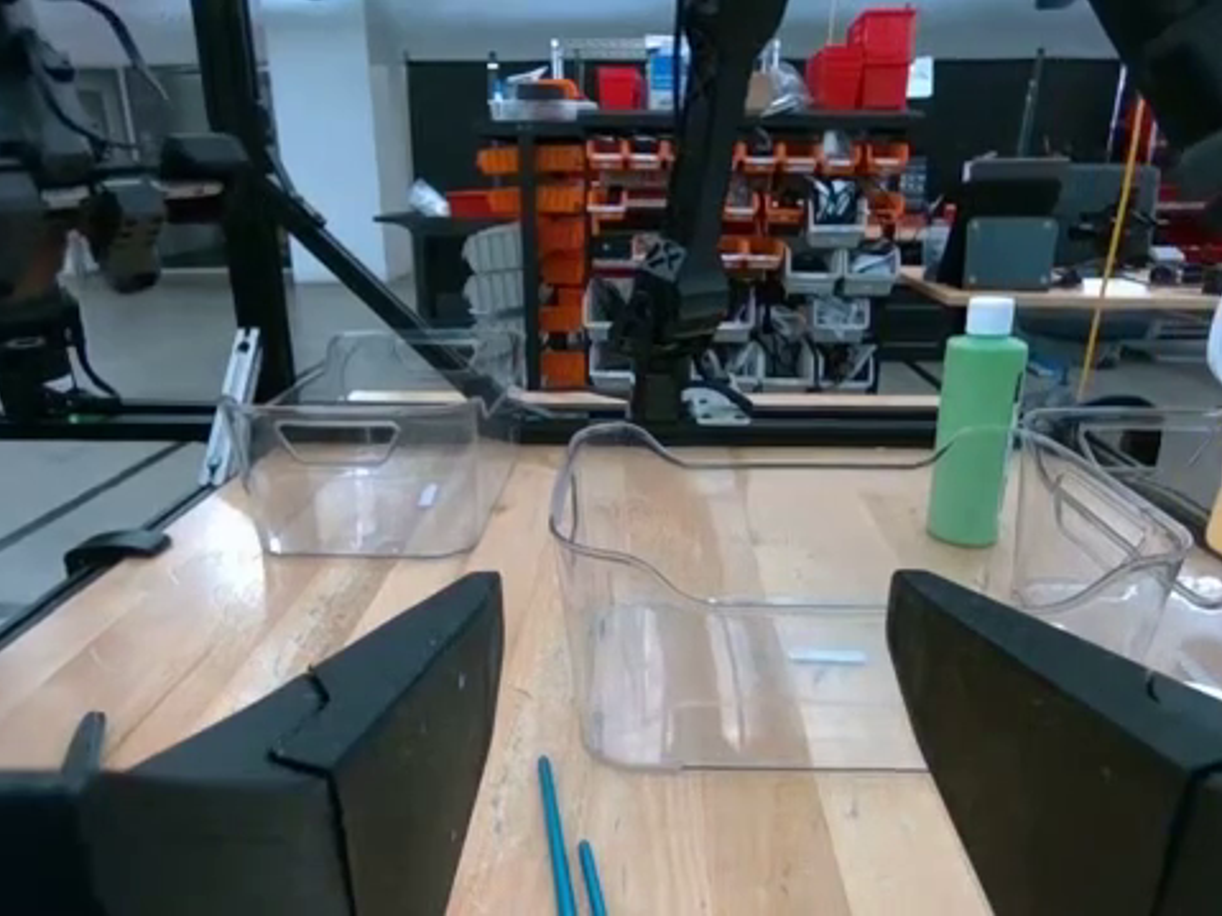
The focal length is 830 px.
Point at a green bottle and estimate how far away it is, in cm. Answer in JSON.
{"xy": [986, 355], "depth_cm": 51.8}
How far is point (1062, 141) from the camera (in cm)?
451.0
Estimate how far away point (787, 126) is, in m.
2.19
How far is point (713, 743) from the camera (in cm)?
37.0
